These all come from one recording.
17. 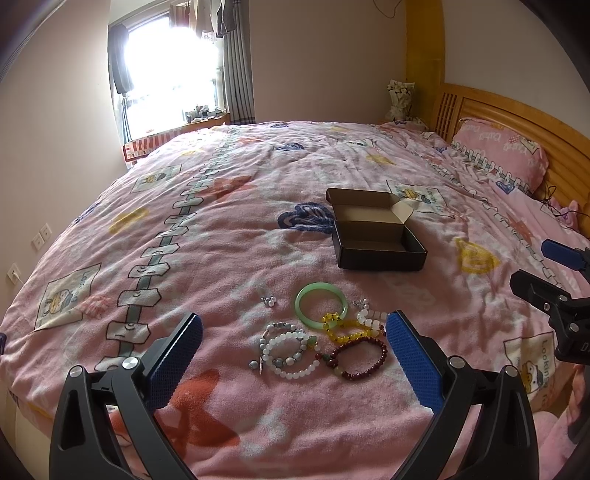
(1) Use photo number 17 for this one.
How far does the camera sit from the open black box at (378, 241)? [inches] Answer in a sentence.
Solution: That's 16.7 in.
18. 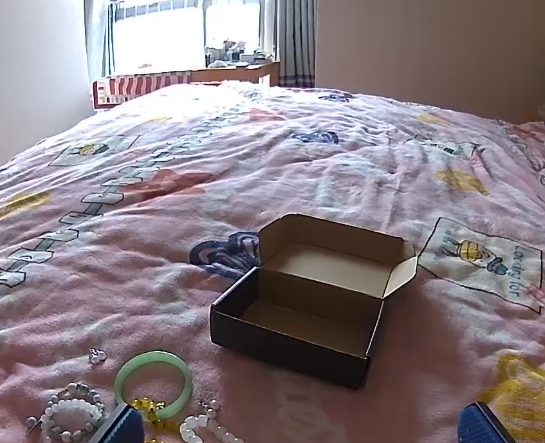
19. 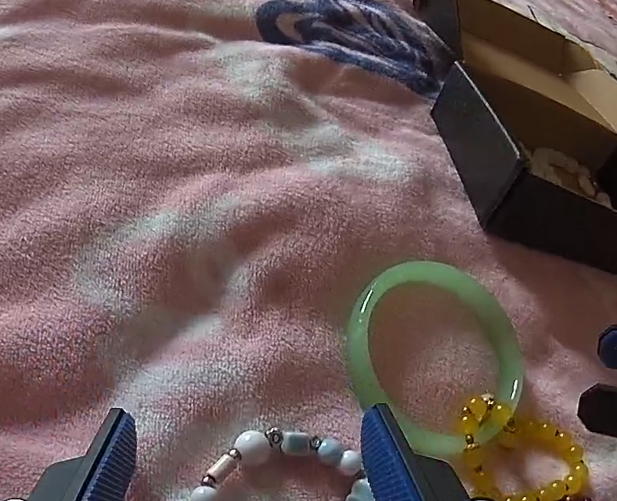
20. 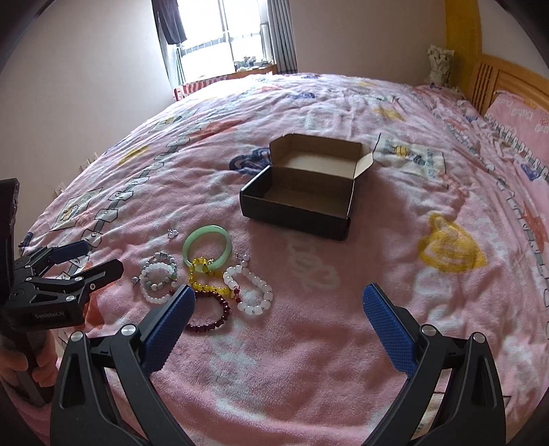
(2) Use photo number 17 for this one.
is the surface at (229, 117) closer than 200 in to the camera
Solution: yep
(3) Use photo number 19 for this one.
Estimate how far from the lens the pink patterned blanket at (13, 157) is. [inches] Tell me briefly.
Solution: Estimated at 6.4 in.
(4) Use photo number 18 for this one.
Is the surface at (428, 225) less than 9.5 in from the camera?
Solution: nope
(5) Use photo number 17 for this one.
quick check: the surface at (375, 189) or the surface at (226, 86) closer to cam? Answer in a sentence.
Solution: The surface at (375, 189) is closest.
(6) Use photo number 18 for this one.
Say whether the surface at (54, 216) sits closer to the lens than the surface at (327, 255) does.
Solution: nope
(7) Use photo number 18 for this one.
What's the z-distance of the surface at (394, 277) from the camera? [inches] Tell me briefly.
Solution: About 17.2 in.
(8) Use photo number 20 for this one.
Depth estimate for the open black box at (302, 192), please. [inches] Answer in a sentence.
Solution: I'd say 13.7 in.
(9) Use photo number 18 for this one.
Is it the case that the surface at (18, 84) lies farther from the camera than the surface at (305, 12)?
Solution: nope
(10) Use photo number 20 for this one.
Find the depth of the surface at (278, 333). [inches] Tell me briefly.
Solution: Depth: 7.7 in.
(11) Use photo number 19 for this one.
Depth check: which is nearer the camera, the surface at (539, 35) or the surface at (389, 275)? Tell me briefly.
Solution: the surface at (389, 275)
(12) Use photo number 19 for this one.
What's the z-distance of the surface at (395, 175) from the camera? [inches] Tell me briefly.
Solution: Close to 8.4 in.
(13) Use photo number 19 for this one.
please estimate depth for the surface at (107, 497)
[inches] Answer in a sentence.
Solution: The surface at (107, 497) sits about 3.4 in away.
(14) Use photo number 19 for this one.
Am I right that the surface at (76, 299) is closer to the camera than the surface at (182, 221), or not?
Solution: yep
